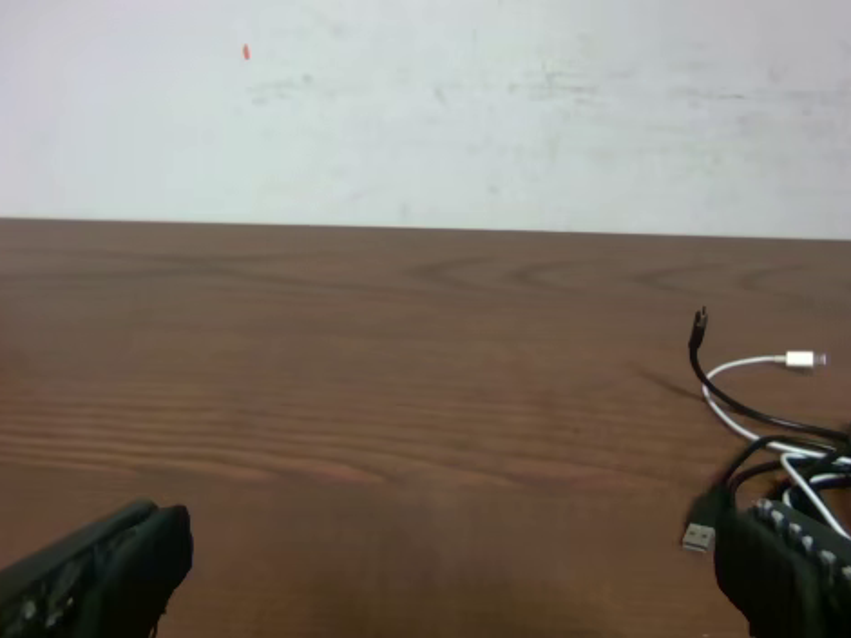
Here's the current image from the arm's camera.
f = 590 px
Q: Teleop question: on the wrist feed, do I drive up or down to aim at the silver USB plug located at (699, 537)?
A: Down.
